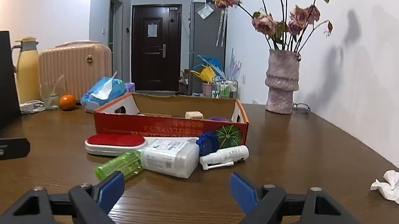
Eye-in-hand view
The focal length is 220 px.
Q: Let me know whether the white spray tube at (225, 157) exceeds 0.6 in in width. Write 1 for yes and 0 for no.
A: 1
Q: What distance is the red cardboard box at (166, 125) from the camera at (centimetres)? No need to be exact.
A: Looks like 43 cm.
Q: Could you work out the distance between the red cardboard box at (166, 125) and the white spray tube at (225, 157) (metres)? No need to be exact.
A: 0.13 m
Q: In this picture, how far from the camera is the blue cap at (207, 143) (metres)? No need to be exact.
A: About 0.39 m.
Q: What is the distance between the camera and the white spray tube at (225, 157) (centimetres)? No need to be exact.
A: It's 38 cm away.
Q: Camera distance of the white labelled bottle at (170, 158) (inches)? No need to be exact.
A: I'd estimate 13 in.
